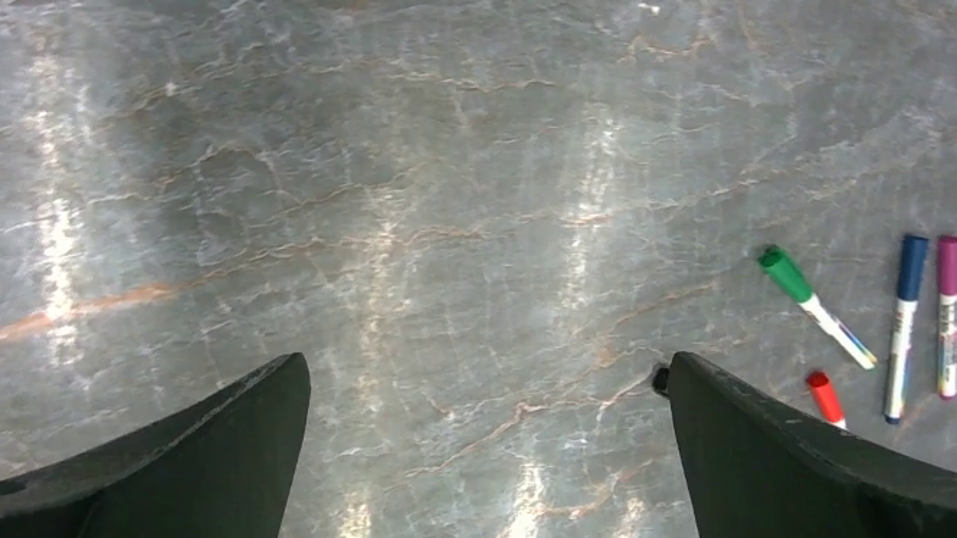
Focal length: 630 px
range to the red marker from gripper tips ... 29.9 cm
